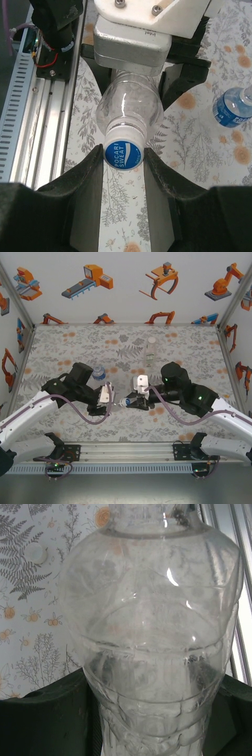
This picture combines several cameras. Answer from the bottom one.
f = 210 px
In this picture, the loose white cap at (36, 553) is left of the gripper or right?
left
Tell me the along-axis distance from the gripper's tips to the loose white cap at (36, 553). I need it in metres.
0.230 m
